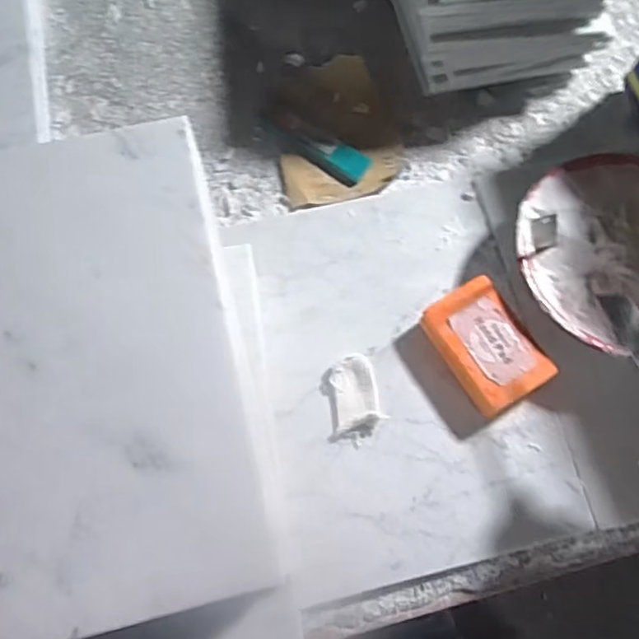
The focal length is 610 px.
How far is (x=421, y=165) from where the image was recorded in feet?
1.82

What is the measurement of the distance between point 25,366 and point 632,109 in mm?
559

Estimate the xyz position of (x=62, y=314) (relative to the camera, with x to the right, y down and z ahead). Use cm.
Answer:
(-15.6, -0.3, 37.2)

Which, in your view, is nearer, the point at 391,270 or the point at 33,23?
the point at 391,270

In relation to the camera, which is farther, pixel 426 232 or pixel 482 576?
pixel 426 232

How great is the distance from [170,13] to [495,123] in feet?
1.12

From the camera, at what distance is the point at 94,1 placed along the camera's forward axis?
0.62m

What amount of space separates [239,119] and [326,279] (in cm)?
18.9

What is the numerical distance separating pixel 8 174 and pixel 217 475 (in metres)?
0.24

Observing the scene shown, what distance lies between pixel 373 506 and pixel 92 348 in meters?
0.23

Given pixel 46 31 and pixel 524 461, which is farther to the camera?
pixel 46 31

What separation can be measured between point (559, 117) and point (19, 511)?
1.790 feet

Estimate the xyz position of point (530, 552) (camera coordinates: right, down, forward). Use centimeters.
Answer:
(15.3, 16.8, 44.3)

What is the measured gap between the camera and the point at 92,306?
0.37m

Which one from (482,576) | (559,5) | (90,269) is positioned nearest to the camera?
(90,269)

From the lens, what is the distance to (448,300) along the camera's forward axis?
0.47 meters

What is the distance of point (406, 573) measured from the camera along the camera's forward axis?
431 millimetres

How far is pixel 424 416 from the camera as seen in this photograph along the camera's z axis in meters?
0.47

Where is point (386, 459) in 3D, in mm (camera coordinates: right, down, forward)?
(50, 105, 457)

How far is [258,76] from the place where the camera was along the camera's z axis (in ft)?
1.93

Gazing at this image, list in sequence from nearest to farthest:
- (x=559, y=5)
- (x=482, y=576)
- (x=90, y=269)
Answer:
(x=90, y=269), (x=482, y=576), (x=559, y=5)

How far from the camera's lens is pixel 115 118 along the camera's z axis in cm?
57.4

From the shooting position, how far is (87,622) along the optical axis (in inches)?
12.39
